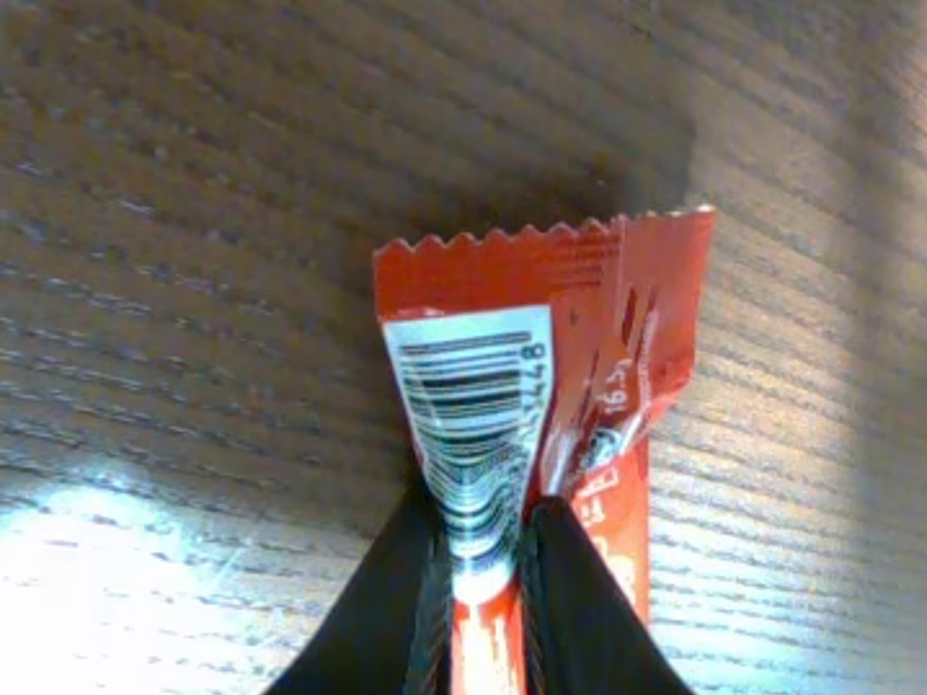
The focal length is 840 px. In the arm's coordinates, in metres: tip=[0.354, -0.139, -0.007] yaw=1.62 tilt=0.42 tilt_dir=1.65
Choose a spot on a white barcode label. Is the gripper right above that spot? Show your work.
White barcode label: pixel (471, 357)
Going straight down, the gripper lands at: (483, 539)
Offset right in the picture ≈ -0.004 m
Offset up in the picture ≈ 0.028 m
Picture right, in the arm's axes = (cos(yaw), sin(yaw)) = (cos(1.62), sin(1.62)) = (-0.049, 0.999)
Picture up, in the arm's axes = (-sin(yaw), cos(yaw)) = (-0.999, -0.049)
Move = offset right × picture right + offset up × picture up = -0.004 × (-0.049, 0.999) + 0.028 × (-0.999, -0.049) = (-0.028, -0.005) m
Target = tip + move = (0.354, -0.139) + (-0.028, -0.005) = (0.326, -0.144) m
Distance to move = √((-0.028)² + (-0.005)²) = 0.028 m
Lined up (within 0.02 m)? 0.028 ≥ 0.02, so no
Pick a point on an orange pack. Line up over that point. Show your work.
Orange pack: pixel (540, 319)
Going straight down, the gripper lands at: (483, 539)
Offset right in the picture ≈ 0.004 m
Offset up in the picture ≈ 0.031 m
Picture right, in the arm's axes = (cos(yaw), sin(yaw)) = (cos(1.62), sin(1.62)) = (-0.049, 0.999)
Picture up, in the arm's axes = (-sin(yaw), cos(yaw)) = (-0.999, -0.049)
Move = offset right × picture right + offset up × picture up = 0.004 × (-0.049, 0.999) + 0.031 × (-0.999, -0.049) = (-0.031, 0.002) m
Target = tip + move = (0.354, -0.139) + (-0.031, 0.002) = (0.323, -0.137) m
Distance to move = √((-0.031)² + 0.002²) = 0.031 m
Already lined up (within 0.02 m)? 0.031 ≥ 0.02, so no
